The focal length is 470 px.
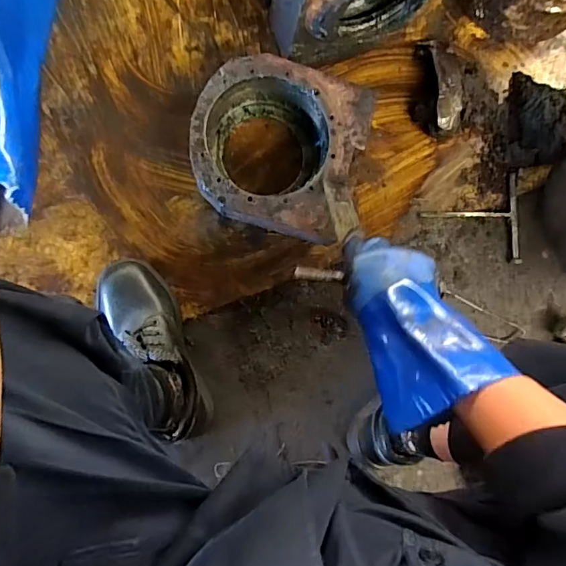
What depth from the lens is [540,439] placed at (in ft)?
1.009

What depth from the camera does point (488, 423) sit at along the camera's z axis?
13.63 inches

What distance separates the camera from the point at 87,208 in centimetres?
69.3

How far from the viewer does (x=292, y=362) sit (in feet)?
2.384

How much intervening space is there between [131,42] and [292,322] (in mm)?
489

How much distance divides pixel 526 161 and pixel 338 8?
1.338 ft

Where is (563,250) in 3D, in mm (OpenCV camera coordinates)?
(487, -57, 790)

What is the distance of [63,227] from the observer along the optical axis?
27.14 inches

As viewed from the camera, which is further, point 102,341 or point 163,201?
point 163,201

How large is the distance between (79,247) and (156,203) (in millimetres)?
125

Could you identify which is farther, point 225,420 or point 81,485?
point 225,420

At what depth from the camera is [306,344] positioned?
72.9cm

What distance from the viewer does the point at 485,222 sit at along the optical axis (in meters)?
0.765

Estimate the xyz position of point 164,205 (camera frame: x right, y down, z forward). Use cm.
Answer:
(-17.6, -11.7, 70.4)

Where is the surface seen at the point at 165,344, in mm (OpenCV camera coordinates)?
(-151, 79, 620)

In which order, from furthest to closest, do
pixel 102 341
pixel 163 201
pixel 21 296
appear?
pixel 163 201, pixel 102 341, pixel 21 296

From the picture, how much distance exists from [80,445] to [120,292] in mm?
376

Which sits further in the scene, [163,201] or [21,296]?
[163,201]

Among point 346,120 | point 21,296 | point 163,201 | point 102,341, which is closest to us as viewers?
point 21,296

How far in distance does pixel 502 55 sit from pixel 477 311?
17.44 inches

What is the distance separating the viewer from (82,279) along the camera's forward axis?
0.689 m

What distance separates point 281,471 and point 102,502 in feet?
0.453

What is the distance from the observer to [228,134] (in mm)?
710
